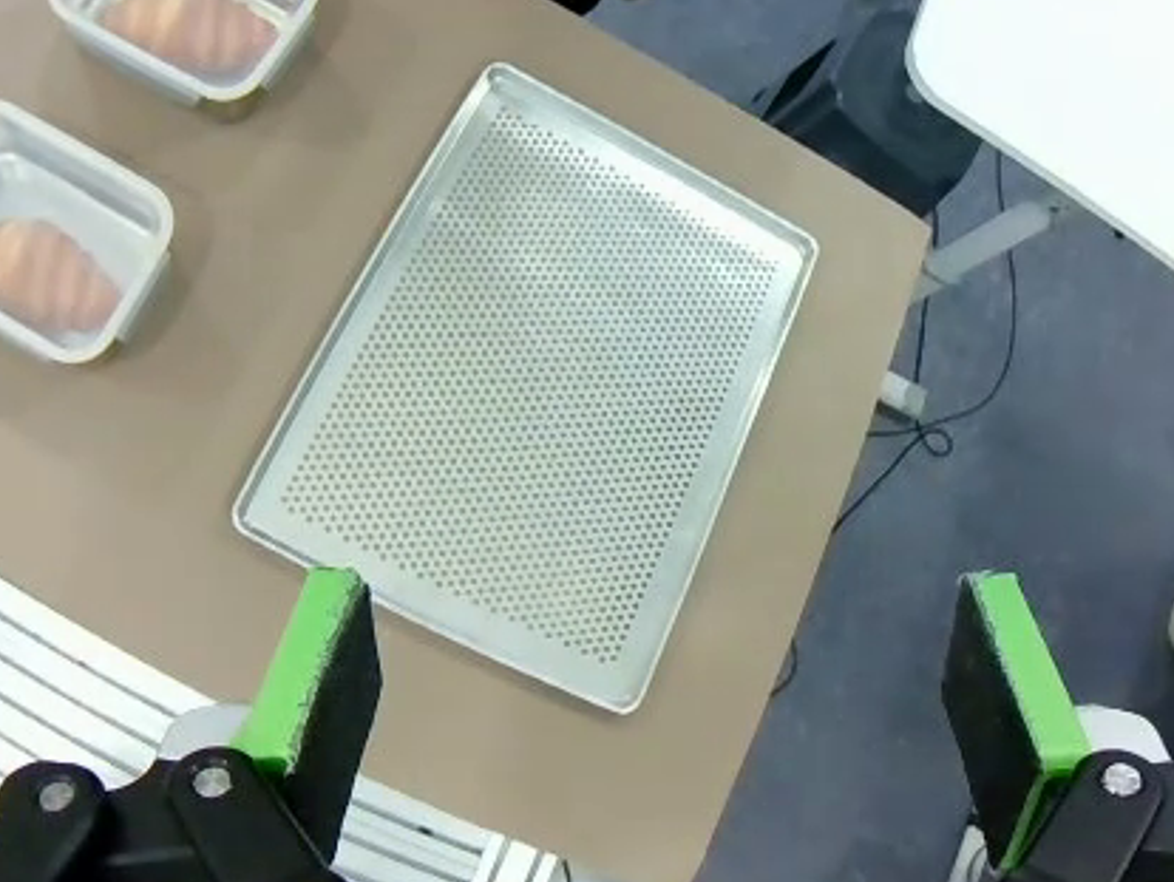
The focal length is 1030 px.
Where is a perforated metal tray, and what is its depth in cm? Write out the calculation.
Position in the image: (511, 432)
Edges: (354, 289), (728, 480)
Apparent span = sqrt((728 - 354)^2 + (480 - 289)^2) = 420 px
Real span ≈ 30.6 cm
Distance from the camera = focal length * real span / apparent span = 1030 * 30.6 / 420 = 75.0 cm
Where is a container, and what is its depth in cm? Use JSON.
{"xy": [1, 168], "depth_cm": 63.7}
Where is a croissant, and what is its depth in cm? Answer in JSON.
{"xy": [26, 268], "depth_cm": 59.0}
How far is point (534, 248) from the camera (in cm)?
76.4
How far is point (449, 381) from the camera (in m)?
0.714
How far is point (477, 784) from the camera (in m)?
0.640
